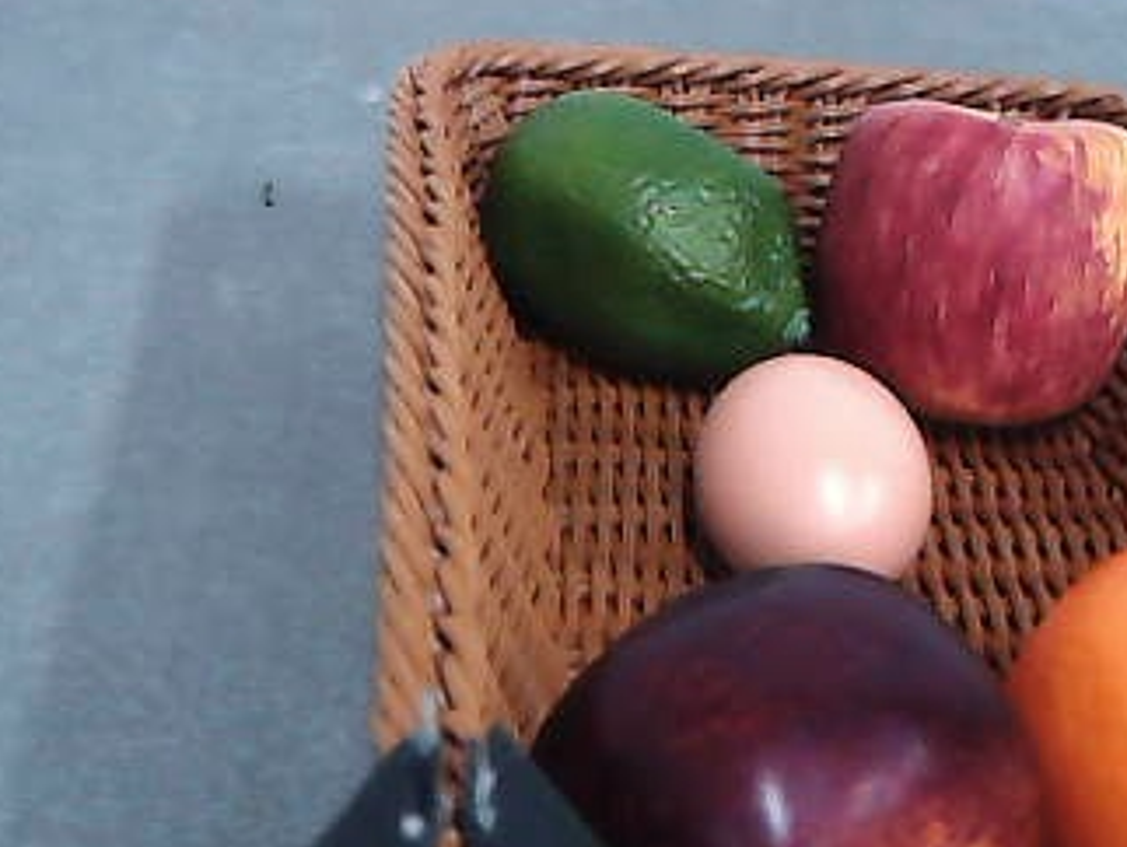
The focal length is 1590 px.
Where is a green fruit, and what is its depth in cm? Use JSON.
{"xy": [638, 236], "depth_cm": 34.6}
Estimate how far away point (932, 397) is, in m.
0.346
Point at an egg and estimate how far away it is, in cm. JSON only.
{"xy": [810, 453], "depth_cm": 29.0}
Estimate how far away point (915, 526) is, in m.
0.287
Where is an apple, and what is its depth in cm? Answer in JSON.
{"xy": [988, 243], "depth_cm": 32.8}
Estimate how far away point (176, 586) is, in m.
0.316
